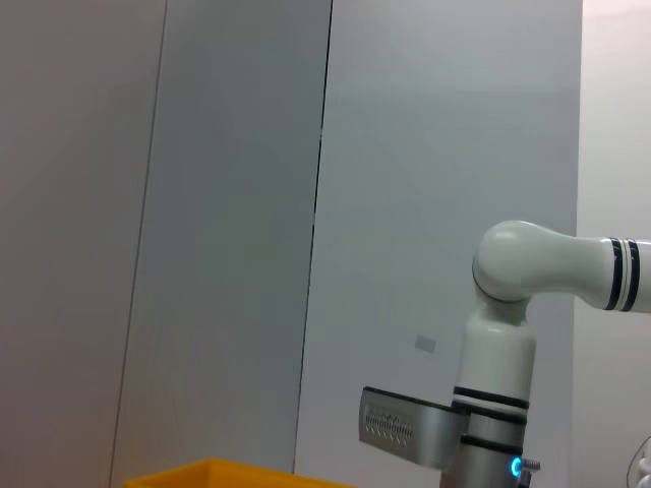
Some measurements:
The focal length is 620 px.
Depth estimate for pixel (422, 230), please.
95.1 cm

Depth estimate for pixel (397, 156), please.
98.4 cm

Find out if pixel (281, 229) is farther than 120 cm from the camera
Reply YES or NO.
NO

Range to pixel (265, 406)?
89.1 cm

distance camera pixel (472, 210)
92.7 cm

